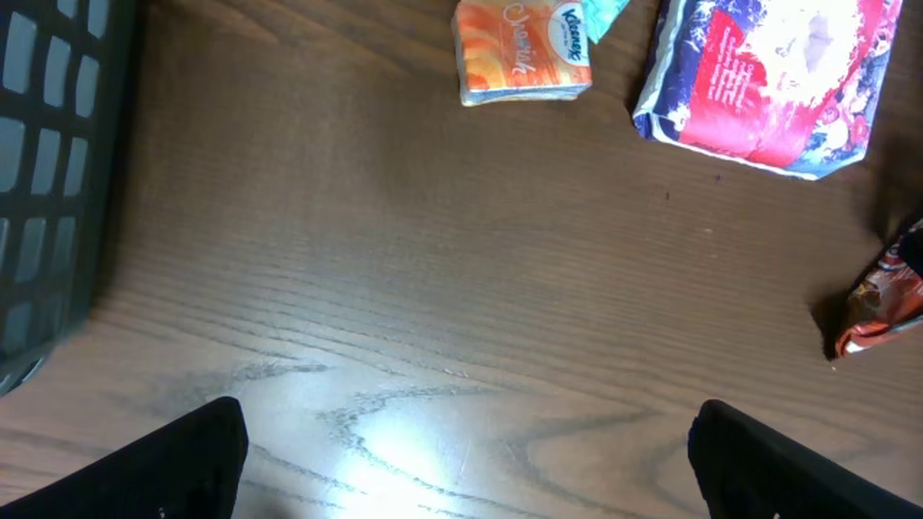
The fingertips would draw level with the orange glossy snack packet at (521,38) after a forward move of twenty-one centimetres.
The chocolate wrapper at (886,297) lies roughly thirty-seven centimetres from the fingertips.
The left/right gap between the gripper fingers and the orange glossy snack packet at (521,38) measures three centimetres right.
